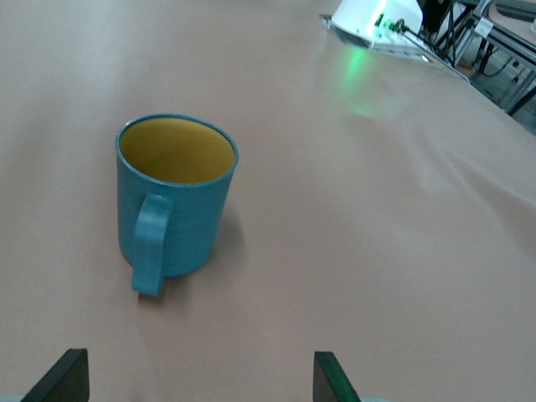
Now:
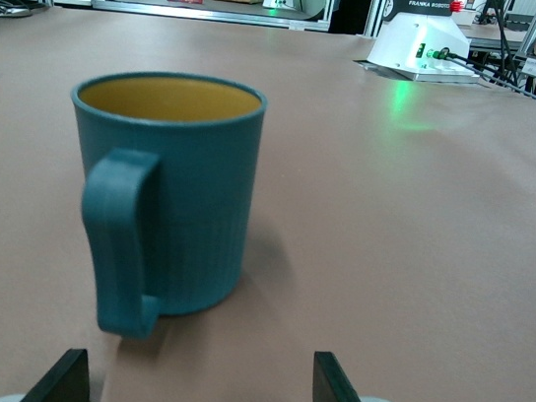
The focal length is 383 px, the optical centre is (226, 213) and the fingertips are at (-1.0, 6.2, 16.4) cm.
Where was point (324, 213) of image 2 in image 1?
[273, 198]
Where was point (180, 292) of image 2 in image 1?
[176, 266]
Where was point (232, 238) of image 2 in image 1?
[210, 234]
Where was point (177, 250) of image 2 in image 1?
[178, 245]
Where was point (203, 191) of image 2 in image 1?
[197, 215]
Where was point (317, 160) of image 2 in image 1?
[273, 144]
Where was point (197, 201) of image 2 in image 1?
[193, 221]
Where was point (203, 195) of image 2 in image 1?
[197, 217]
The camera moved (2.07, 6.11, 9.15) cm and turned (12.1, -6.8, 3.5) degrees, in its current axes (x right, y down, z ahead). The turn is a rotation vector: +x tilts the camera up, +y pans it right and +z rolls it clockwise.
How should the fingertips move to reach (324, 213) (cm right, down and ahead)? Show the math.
Match in image 1: (273, 198)
Lens distortion: small
Corrected for the turn = (273, 198) rotated by (-12.1, 6.8, -3.5) degrees = (323, 276)
Shift in y = 276 - 213 = 63 px
Pixels from centre = 276 - 213 = 63 px
Depth = (focal length × move down - pixels from centre × move ahead) / shift = (383 × 6.11 - 63 × 9.15) / 63 = (2340.13 - 576.45) / 63 = 1763.68 / 63 = 28.0 cm
Right of the camera = (x - centre x) × depth / focal length = (324 - 226) × 28.0 / 383 = 7.2 cm
Down from the camera = (y - centre y) × depth / focal length = (213 - 213) × 28.0 / 383 = 0.0 cm
Offset = (right, down, depth) - fingertips = (7.2, 0.0, 28.0) - (-1.0, 6.2, 16.4) = (8.2, -6.2, 11.6) cm
If I closed now, would that point be between the fingertips? no
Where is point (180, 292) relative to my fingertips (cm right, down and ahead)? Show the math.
Match in image 1: (176, 266)
Lens distortion: small
Corrected for the turn = (176, 266) rotated by (-12.1, 6.8, -3.5) degrees = (226, 353)
Shift in y = 353 - 292 = 61 px
Pixels from centre = 353 - 213 = 140 px
Depth = (focal length × move down - pixels from centre × move ahead) / shift = (383 × 6.11 - 140 × 9.15) / 61 = (2340.13 - 1281) / 61 = 1059.13 / 61 = 17.4 cm
Right of the camera = (x - centre x) × depth / focal length = (180 - 226) × 17.4 / 383 = -2.1 cm
Down from the camera = (y - centre y) × depth / focal length = (292 - 213) × 17.4 / 383 = 3.6 cm
Offset = (right, down, depth) - fingertips = (-2.1, 3.6, 17.4) - (-1.0, 6.2, 16.4) = (-1.1, -2.6, 1.0) cm
If I closed now, would that point be between the fingertips? no
